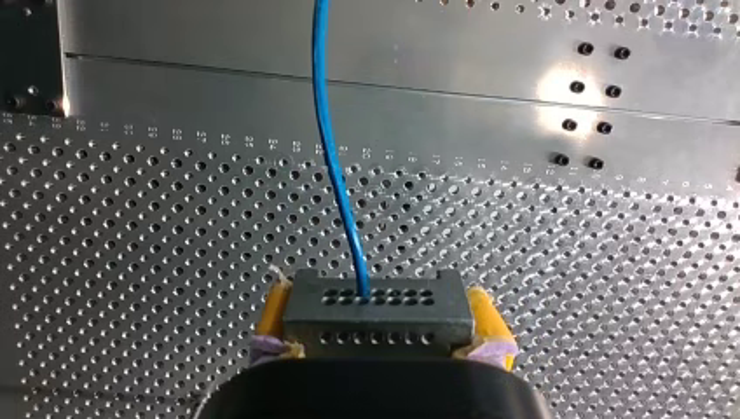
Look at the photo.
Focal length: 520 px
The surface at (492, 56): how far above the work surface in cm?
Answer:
about 0.0 cm
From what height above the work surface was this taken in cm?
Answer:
about 42.7 cm
